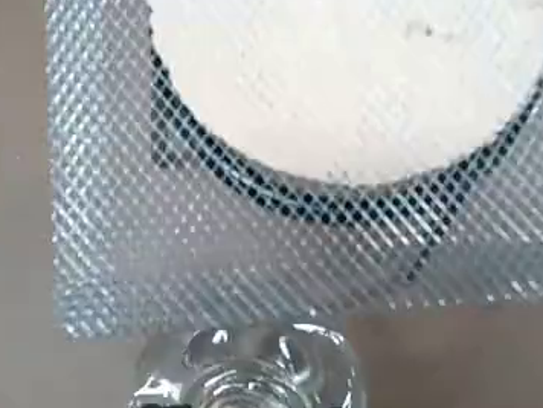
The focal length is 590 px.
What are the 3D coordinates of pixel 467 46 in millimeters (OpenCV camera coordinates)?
(39, -31, 118)

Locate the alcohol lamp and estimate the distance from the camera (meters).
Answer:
[243,390], 0.147 meters

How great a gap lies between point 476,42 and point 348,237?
1.81 inches

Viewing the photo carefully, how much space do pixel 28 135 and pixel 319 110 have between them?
174 millimetres

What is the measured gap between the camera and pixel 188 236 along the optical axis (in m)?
0.115

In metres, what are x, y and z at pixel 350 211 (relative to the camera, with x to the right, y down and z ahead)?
(0.015, 0.002, 0.116)

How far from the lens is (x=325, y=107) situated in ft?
0.384

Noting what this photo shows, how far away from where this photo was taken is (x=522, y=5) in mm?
119

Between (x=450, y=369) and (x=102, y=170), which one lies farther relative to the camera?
(x=450, y=369)

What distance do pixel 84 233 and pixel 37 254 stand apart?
0.144 m

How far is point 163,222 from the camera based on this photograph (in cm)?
11.6

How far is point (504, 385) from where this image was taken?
232 mm

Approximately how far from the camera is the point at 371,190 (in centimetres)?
11.5

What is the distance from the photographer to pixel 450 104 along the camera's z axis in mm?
116

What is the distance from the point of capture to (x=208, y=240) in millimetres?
115

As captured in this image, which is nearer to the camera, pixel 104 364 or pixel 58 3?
pixel 58 3

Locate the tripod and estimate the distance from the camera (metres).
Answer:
[372, 92], 0.117 metres

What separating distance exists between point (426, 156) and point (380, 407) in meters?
0.149

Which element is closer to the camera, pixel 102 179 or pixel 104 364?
pixel 102 179
